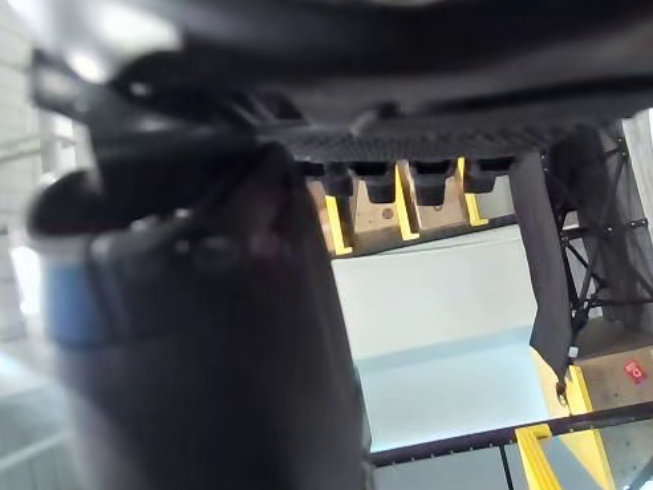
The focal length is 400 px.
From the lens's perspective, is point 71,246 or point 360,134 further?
point 360,134

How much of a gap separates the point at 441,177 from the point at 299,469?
0.301 feet

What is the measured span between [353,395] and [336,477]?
0.013 meters

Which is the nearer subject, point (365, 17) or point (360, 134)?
point (365, 17)

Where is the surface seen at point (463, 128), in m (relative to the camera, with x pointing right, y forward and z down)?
(0.025, 0.069, -0.021)

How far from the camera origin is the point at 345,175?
0.125 metres

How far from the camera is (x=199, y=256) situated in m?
0.053

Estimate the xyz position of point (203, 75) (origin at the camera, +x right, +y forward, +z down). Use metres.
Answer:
(-0.017, 0.056, -0.024)

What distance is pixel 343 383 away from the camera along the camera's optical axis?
0.238 feet

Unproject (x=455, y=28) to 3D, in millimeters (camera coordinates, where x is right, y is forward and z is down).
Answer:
(17, 50, -29)

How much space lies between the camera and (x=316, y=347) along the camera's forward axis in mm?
67

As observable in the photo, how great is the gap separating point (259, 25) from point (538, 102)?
0.043m

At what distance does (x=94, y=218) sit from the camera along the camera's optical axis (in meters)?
0.053

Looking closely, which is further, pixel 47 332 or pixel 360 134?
pixel 360 134

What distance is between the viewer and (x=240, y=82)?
0.188 ft

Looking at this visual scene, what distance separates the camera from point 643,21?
1.85 inches

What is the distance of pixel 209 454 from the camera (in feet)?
0.193

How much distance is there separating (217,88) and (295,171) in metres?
0.018

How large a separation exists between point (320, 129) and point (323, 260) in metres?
0.023

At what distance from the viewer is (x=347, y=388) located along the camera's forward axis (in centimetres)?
7.4

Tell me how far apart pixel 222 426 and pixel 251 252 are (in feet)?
0.079
